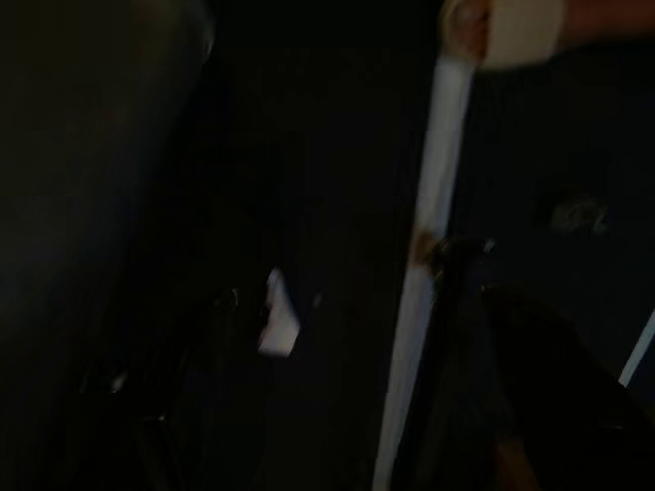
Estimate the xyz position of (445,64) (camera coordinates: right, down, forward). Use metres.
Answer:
(0.123, -0.184, 0.433)

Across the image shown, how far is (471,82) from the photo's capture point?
1.438 feet

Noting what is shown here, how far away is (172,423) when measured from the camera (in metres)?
0.069

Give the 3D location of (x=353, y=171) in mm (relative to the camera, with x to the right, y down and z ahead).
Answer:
(29, -79, 475)

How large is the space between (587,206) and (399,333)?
286 millimetres

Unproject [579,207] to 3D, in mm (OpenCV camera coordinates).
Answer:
(310, -41, 509)

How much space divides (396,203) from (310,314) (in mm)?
177

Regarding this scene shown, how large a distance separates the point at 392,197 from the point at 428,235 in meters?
0.064

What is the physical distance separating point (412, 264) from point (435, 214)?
0.072m

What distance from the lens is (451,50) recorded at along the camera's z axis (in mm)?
399

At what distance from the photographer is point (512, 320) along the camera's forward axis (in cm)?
9.5

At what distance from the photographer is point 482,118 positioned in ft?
1.507

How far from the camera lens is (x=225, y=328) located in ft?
0.328

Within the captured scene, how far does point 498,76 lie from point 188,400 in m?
0.465

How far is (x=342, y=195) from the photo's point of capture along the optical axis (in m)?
0.483

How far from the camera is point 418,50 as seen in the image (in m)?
0.431

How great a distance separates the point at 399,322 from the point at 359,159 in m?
0.229

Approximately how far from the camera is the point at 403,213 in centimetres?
49.8
